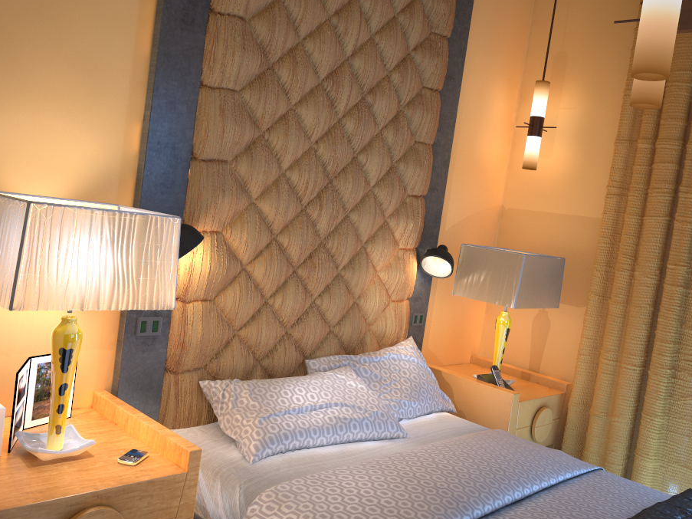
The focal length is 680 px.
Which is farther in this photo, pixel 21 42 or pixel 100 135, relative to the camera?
pixel 100 135

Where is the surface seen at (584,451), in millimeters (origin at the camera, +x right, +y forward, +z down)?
(1338, 3780, 1076)

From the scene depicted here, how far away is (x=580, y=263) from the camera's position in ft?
13.4

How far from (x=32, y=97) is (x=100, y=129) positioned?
26 centimetres

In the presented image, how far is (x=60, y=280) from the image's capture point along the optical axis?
6.27 feet

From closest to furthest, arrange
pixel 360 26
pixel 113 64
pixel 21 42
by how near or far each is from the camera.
pixel 21 42, pixel 113 64, pixel 360 26

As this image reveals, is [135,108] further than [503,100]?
No

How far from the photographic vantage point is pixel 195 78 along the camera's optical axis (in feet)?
8.87

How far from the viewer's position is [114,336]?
2.69m

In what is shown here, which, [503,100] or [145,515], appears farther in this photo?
[503,100]

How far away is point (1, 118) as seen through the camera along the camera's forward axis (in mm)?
2288

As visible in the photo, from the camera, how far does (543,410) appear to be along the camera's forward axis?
3.78m

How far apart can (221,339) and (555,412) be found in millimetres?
2112

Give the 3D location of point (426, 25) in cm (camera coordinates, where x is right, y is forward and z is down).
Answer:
(42, 355, -122)

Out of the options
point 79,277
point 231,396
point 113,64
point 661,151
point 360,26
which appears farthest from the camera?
point 661,151

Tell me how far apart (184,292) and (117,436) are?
64cm

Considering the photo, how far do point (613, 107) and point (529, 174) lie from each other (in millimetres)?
648

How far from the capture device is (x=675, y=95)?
352cm

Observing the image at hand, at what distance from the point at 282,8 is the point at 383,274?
1445 mm

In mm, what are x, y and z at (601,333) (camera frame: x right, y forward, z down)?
(1453, 3821, 418)

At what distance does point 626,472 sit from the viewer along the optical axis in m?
3.69

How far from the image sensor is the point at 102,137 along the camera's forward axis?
2.53 m

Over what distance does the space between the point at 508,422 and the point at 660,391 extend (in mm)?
803
